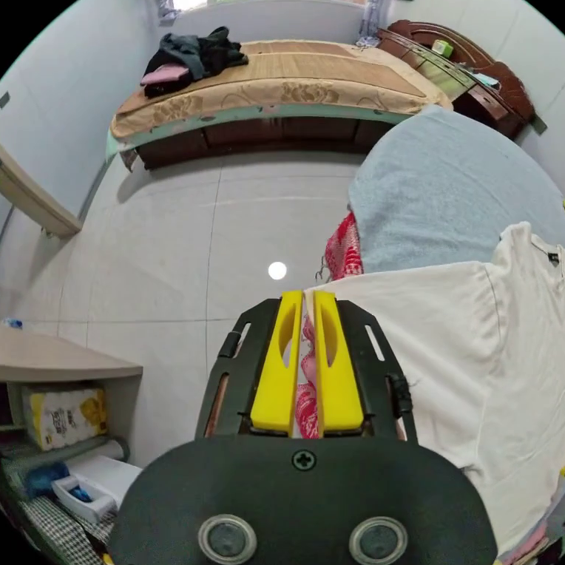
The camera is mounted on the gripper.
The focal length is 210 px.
i need the depth for the point at (146, 231)
Answer in a sentence.
Answer:
The distance from the camera to the point at (146, 231) is 1.45 m.
At what distance from the camera does the point at (465, 170) appear? Answer in a sentence.
Answer:
In camera coordinates, the point at (465, 170) has a depth of 0.29 m.
Tell me the distance from the viewpoint to the point at (293, 118). Answer in a sentence.
Answer:
The distance between the lens and the point at (293, 118) is 1.36 m.
distance camera the point at (212, 333)
Answer in a sentence.
Answer:
Relative to the camera, the point at (212, 333) sits at a depth of 1.20 m.
whats closer to the camera the point at (466, 218) or the point at (179, 227)
Answer in a sentence.
Answer:
Between the point at (466, 218) and the point at (179, 227), the one more in the foreground is the point at (466, 218).
How far apart are the point at (465, 170) and the point at (179, 227) in real space, point to point? Answer in a sentence.
Answer:
Measured point to point, the point at (465, 170) and the point at (179, 227) are 1.62 m apart.
